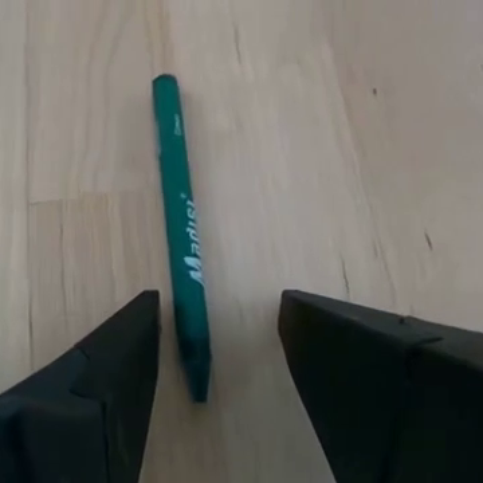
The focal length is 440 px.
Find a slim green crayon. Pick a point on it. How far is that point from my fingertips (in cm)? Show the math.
Where the fingertips would meet: pixel (227, 316), depth ≈ 10.9 cm
Slim green crayon: pixel (181, 228), depth ≈ 11.1 cm
Forward = object depth - fingertip depth = 11.1 - 10.9 = 0.2 cm
Right of the fingertips ≈ -1.1 cm
Down from the fingertips ≈ -2.2 cm
Distance = sqrt(forward^2 + right^2 + down^2) = sqrt(0.2^2 + (-1.1)^2 + (-2.2)^2) = 2.5 cm
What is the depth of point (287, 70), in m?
0.125
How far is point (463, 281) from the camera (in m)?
0.108
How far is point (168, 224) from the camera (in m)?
0.113
